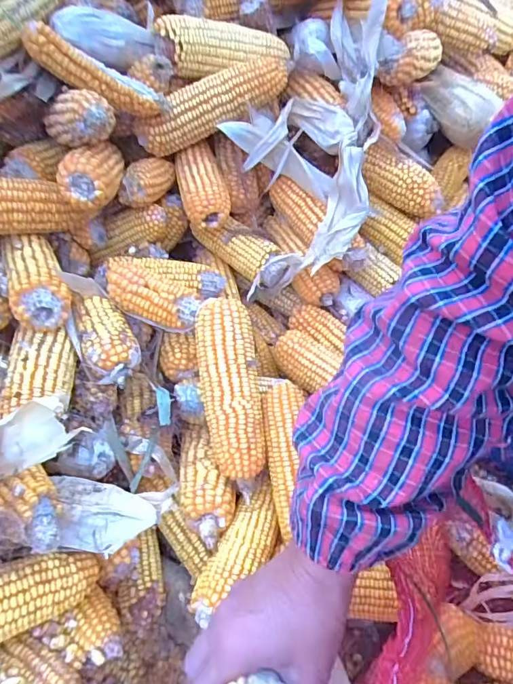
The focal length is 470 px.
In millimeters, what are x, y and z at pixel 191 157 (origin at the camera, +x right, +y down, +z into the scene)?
(-69, -197, 499)

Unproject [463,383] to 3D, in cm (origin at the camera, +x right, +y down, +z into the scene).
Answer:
(10.8, 2.2, 24.5)

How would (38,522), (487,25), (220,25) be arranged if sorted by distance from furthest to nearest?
(487,25) → (220,25) → (38,522)

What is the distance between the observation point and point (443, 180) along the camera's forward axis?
1.895ft

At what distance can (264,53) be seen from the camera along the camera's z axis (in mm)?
470

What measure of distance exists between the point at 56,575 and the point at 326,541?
0.630ft

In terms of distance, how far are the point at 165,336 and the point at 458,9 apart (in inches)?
18.84

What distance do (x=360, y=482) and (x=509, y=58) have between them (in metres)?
0.600

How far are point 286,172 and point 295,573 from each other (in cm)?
39.9

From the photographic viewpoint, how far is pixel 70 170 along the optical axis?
401 mm

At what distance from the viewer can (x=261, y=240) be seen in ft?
1.748

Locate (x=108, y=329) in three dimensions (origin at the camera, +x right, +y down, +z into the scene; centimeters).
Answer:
(-13.3, -1.1, 42.2)

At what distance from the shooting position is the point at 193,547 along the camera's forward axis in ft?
1.438

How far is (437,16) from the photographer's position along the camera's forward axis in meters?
0.506

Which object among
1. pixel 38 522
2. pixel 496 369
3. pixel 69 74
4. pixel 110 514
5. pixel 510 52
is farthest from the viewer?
pixel 510 52

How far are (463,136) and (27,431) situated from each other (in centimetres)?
53.9

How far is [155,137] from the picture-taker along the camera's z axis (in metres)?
0.479

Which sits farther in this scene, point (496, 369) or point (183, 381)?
point (183, 381)

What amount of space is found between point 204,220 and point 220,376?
173mm

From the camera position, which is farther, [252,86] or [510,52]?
[510,52]

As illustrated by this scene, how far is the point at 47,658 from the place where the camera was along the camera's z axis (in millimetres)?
317

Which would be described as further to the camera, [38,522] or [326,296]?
[326,296]

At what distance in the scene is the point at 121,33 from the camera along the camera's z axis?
441 mm
